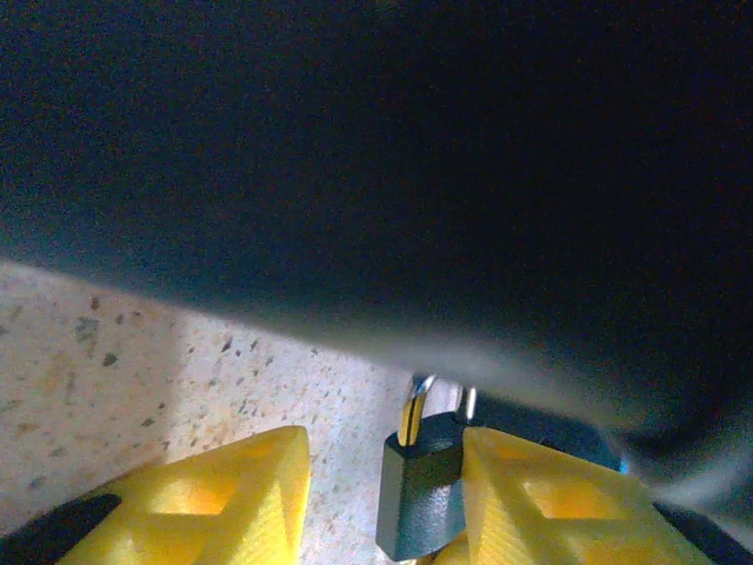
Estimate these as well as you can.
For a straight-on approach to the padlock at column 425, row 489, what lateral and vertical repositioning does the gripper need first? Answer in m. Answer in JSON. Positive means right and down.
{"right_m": 0.008, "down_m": 0.003}

